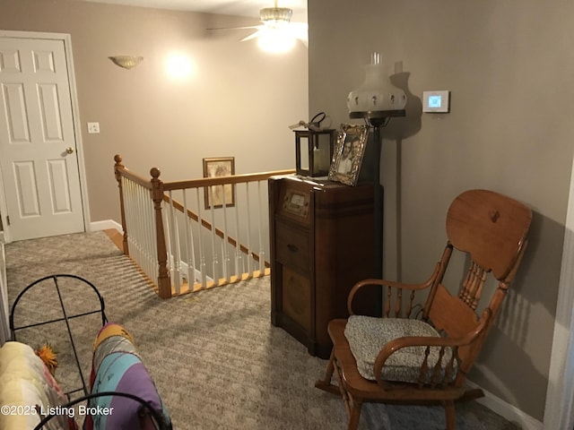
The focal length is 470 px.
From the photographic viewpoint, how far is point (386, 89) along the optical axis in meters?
2.20

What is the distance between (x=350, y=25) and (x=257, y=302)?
190cm

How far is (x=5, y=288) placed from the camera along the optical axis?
3328mm

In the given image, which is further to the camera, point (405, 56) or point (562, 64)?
point (405, 56)

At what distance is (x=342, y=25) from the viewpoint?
2662 millimetres

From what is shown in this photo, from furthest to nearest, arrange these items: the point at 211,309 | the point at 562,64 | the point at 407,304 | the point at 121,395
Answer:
1. the point at 211,309
2. the point at 407,304
3. the point at 562,64
4. the point at 121,395

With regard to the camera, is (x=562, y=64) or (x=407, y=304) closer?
(x=562, y=64)

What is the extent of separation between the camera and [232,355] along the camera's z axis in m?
2.61

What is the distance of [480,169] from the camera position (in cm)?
201

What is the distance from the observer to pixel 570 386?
5.81 feet

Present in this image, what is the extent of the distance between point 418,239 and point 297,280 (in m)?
0.71

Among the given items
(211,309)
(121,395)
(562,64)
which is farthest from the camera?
(211,309)

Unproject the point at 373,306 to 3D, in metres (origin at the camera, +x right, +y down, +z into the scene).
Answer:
(0.48, 0.50, 2.60)

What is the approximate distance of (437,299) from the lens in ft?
6.88

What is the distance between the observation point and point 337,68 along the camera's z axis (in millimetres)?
2750

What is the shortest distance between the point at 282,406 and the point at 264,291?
4.69 ft

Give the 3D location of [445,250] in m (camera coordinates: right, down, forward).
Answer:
(0.70, 0.16, 2.09)

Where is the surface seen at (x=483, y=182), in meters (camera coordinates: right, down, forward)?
(0.83, -0.14, 2.00)

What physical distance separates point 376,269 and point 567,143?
1.09m

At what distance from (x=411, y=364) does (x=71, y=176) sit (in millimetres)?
4359

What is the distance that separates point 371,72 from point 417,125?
340 millimetres

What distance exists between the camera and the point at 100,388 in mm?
1250

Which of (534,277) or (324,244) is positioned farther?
(324,244)
